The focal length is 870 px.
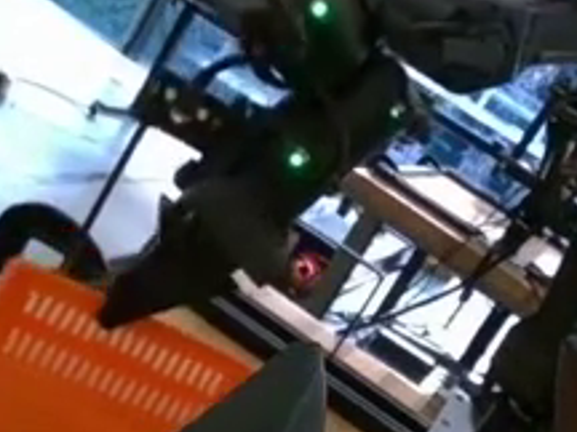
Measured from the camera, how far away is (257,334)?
834 millimetres

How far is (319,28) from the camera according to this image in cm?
42.7

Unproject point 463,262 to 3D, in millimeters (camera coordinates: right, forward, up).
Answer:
(427, 2070, -114)

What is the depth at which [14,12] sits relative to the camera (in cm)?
497.7

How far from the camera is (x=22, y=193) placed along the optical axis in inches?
127.15

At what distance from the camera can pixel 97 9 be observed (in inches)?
190.82

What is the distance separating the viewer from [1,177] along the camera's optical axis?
10.797ft

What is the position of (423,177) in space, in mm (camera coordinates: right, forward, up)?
(406, 2556, 114)

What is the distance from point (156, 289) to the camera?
0.463 m

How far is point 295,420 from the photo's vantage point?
82mm

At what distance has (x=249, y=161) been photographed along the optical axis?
18.23 inches

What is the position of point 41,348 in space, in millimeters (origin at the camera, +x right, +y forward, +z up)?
(-130, 471, -71)
